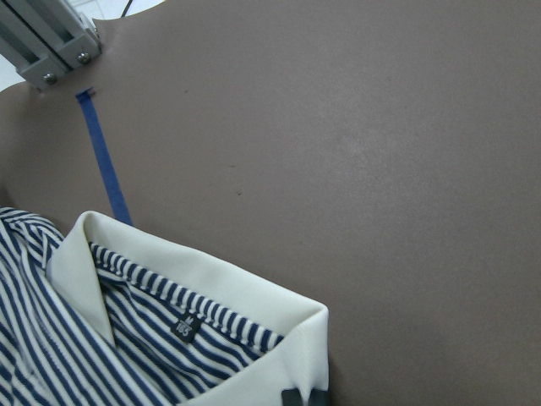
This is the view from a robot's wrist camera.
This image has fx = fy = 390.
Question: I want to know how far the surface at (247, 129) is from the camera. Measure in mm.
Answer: 261 millimeters.

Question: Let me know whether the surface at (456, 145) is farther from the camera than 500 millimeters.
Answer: Nope.

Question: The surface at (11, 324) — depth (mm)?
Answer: 227 millimeters.

